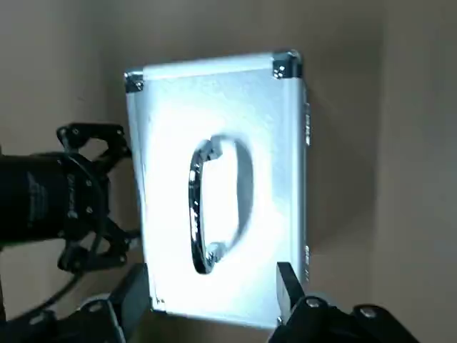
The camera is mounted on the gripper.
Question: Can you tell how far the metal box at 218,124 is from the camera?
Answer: That's 229 mm.

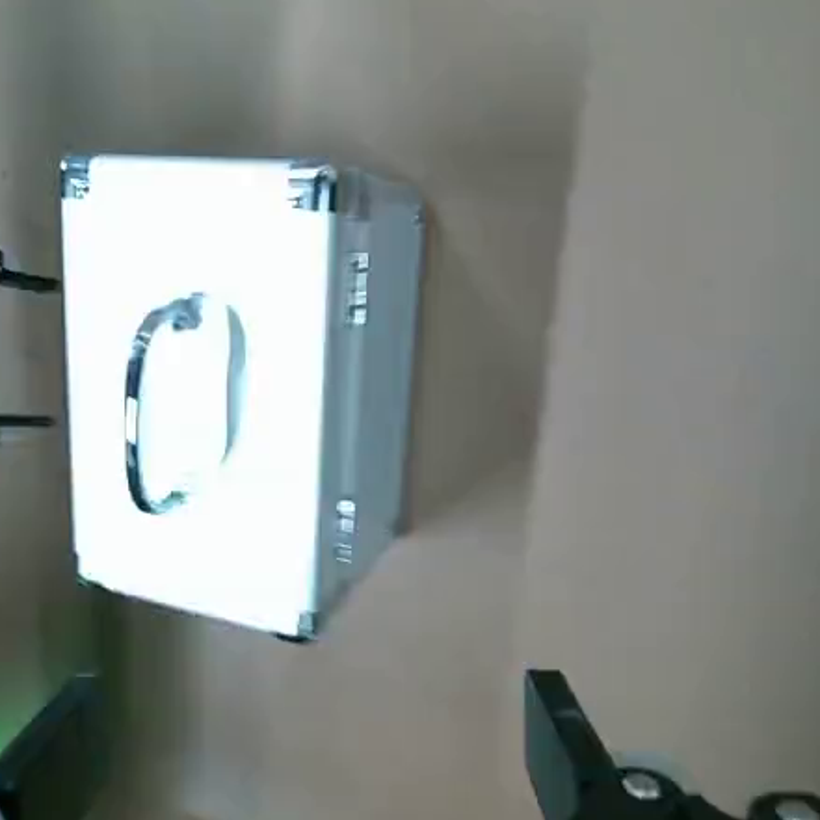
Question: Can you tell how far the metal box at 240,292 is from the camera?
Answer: That's 352 mm.

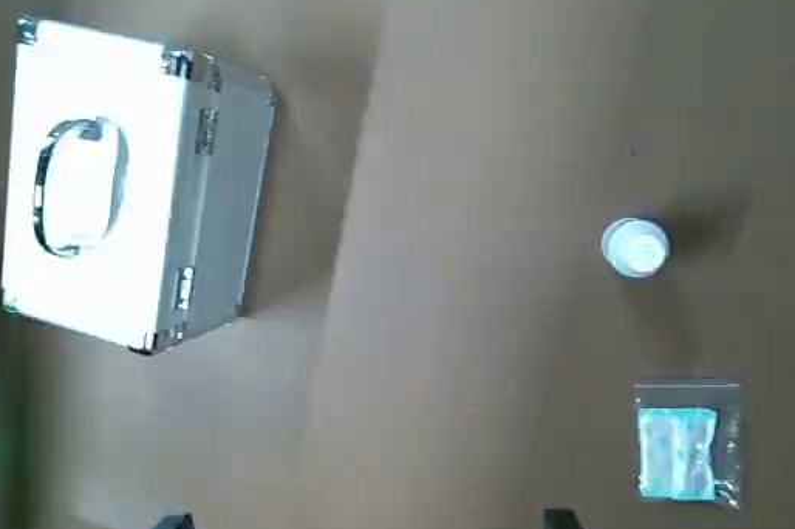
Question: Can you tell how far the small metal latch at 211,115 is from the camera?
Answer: That's 486 mm.

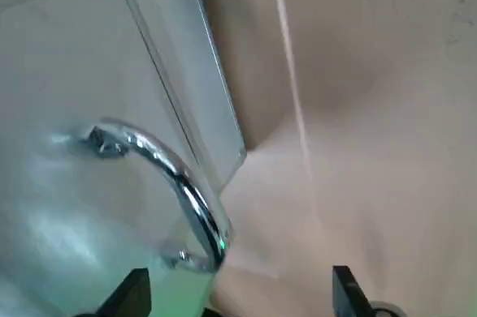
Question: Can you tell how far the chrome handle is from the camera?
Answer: That's 152 mm.

